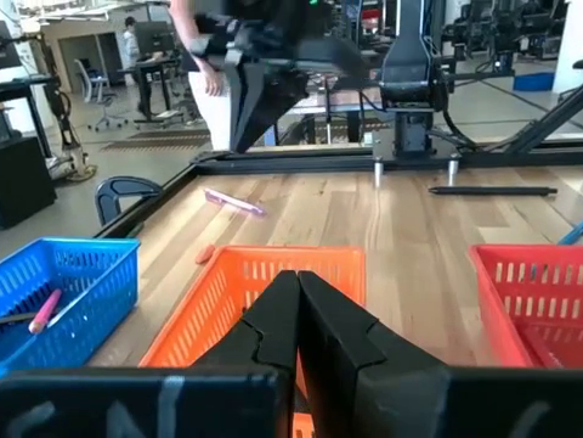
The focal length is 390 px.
point 395,263 distance to camera (cm):
38.0
point 92,91 distance to camera (cm):
499.2
point 123,106 distance to camera (cm):
522.3
point 547,340 distance to camera (cm):
27.0
